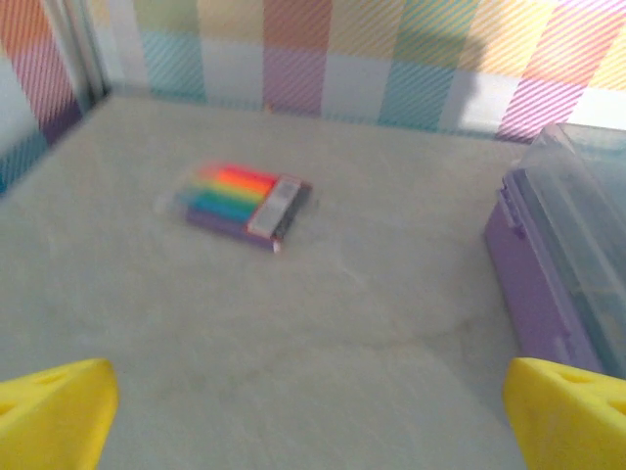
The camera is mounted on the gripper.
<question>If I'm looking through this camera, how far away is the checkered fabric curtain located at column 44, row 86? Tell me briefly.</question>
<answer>Depth: 0.496m.</answer>
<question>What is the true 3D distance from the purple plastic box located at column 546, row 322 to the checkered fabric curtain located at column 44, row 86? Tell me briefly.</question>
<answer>~0.617m</answer>
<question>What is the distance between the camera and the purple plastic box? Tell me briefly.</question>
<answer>0.274m, roughly.</answer>
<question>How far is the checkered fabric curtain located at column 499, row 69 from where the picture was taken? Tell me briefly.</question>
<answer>About 0.504m.</answer>
